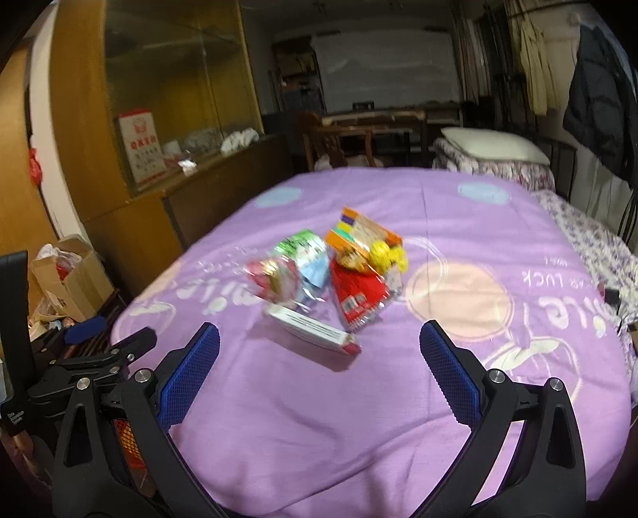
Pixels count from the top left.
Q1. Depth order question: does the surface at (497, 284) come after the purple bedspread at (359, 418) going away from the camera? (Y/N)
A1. Y

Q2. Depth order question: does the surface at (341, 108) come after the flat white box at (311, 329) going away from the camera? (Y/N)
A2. Y

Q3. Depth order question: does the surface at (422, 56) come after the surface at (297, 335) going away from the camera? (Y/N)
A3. Y

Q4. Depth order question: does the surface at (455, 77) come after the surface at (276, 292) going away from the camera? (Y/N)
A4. Y

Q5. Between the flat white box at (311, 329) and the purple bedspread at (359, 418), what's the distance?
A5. 0.11 m

